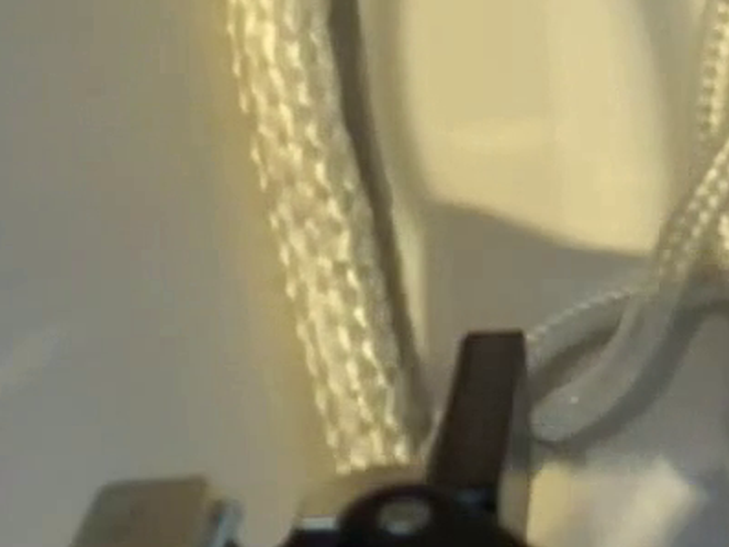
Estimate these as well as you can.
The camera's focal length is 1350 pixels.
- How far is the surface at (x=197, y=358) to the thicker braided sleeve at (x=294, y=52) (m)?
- The distance separating the surface at (x=197, y=358) and the thicker braided sleeve at (x=294, y=52) is roughly 0.043 meters.
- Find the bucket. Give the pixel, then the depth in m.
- I can't spot any bucket.
